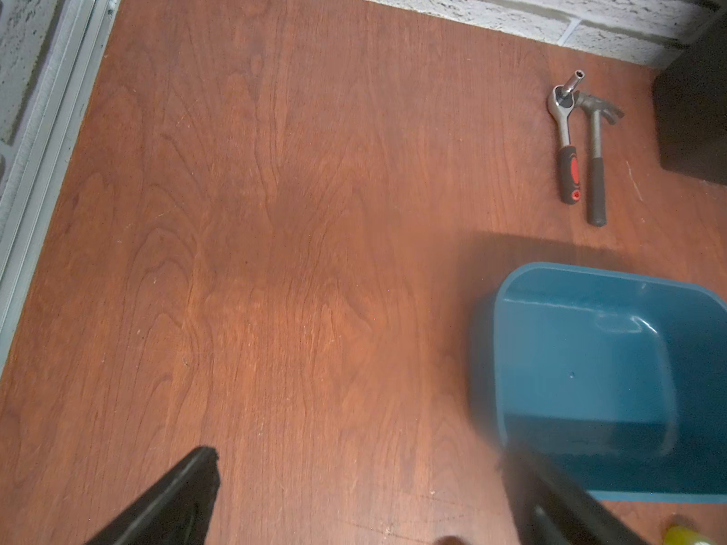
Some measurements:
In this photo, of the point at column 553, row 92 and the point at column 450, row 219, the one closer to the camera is the point at column 450, row 219.
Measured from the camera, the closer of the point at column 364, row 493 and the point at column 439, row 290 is the point at column 364, row 493.
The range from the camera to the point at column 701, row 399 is 289 mm.
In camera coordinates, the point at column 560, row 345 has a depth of 311 mm.
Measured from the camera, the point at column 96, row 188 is 289 mm away.
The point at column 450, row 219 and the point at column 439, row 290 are 77 mm apart.
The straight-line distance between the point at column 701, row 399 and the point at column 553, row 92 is 352 mm.
